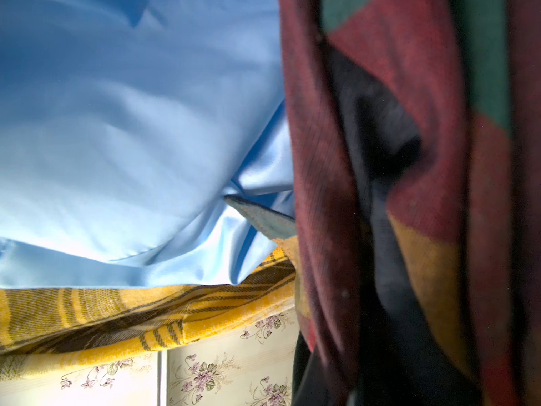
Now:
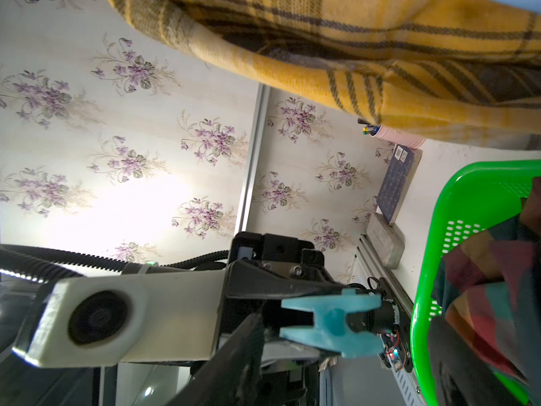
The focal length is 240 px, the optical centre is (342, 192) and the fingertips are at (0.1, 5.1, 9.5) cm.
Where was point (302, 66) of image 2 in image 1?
[119, 343]
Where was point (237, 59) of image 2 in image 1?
[64, 365]
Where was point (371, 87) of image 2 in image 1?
[174, 331]
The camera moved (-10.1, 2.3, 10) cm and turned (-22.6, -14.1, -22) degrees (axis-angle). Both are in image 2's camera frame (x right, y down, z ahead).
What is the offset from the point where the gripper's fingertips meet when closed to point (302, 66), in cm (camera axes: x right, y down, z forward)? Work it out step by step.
Same point in image 1: (119, 343)
Lens distortion: small, but non-square pixels can throw off triangulation
Depth by eye ≈ 11.4 cm
Right of the camera ≈ -1.9 cm
Down from the camera ≈ -5.5 cm
From the fingertips = (right, down, depth) − fingertips = (-1.9, -5.5, 11.4) − (0.1, 5.1, 9.5) = (-2.0, -10.6, 1.9) cm
Is that point where the fingertips would close? no
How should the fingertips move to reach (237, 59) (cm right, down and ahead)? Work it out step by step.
Same point in image 1: (64, 365)
Lens distortion: small, but non-square pixels can throw off triangulation
Depth by eye ≈ 11.2 cm
Right of the camera ≈ -4.9 cm
Down from the camera ≈ -5.8 cm
From the fingertips = (right, down, depth) − fingertips = (-4.9, -5.8, 11.2) − (0.1, 5.1, 9.5) = (-5.0, -10.9, 1.7) cm
Is that point where the fingertips would close? no
